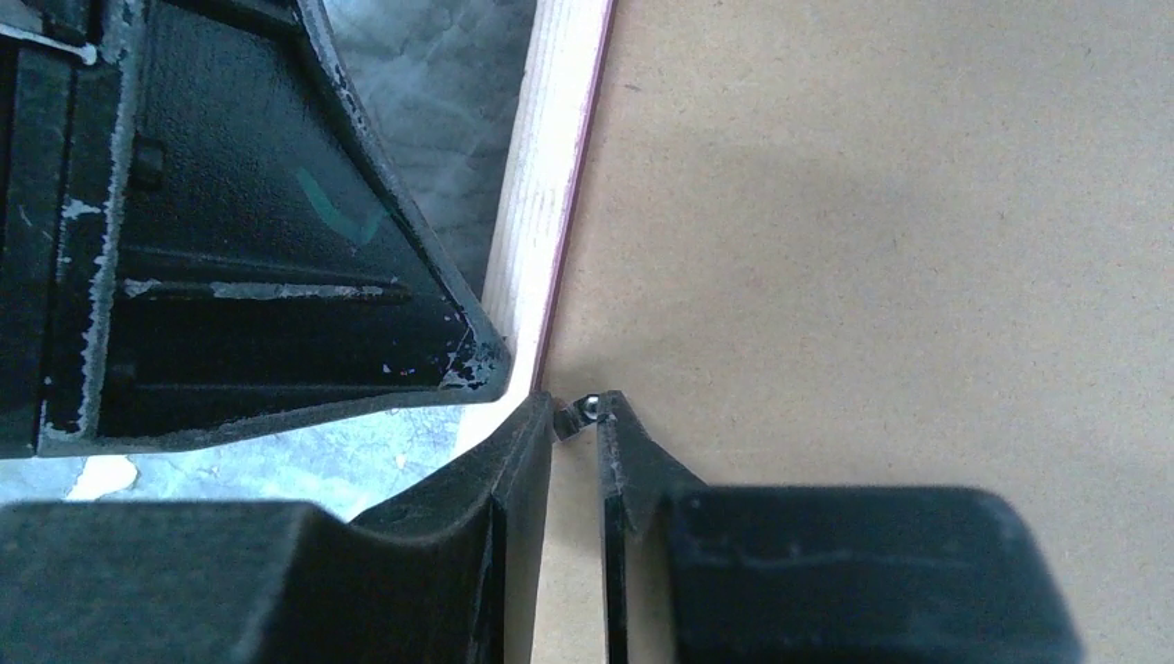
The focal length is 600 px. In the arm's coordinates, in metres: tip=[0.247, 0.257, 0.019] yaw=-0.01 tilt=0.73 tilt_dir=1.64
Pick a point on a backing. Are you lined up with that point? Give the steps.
Backing: pixel (859, 208)
Where the gripper would land, going straight down: (577, 397)
Error right in the image ≈ 0.070 m
Error up in the image ≈ 0.048 m
Image right, in the arm's axes = (cos(yaw), sin(yaw)) = (cos(-0.01), sin(-0.01)) = (1.000, -0.010)
Image up, in the arm's axes = (-sin(yaw), cos(yaw)) = (0.010, 1.000)
Move = error right × image right + error up × image up = 0.070 × (1.000, -0.010) + 0.048 × (0.010, 1.000) = (0.070, 0.047) m
New position = tip + move = (0.247, 0.257) + (0.070, 0.047) = (0.317, 0.304) m
Distance to move = √(0.070² + 0.047²) = 0.084 m
Lined up (within 0.02 m)? 0.084 ≥ 0.02, so no
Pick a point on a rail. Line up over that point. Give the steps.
Rail: pixel (554, 181)
Where the gripper would land, going straight down: (577, 397)
Error right in the image ≈ -0.005 m
Error up in the image ≈ 0.054 m
Image right, in the arm's axes = (cos(yaw), sin(yaw)) = (cos(-0.01), sin(-0.01)) = (1.000, -0.010)
Image up, in the arm's axes = (-sin(yaw), cos(yaw)) = (0.010, 1.000)
Move = error right × image right + error up × image up = -0.005 × (1.000, -0.010) + 0.054 × (0.010, 1.000) = (-0.004, 0.054) m
New position = tip + move = (0.247, 0.257) + (-0.004, 0.054) = (0.243, 0.311) m
Distance to move = √((-0.004)² + 0.054²) = 0.054 m
Already lined up (within 0.02 m)? 0.054 ≥ 0.02, so no
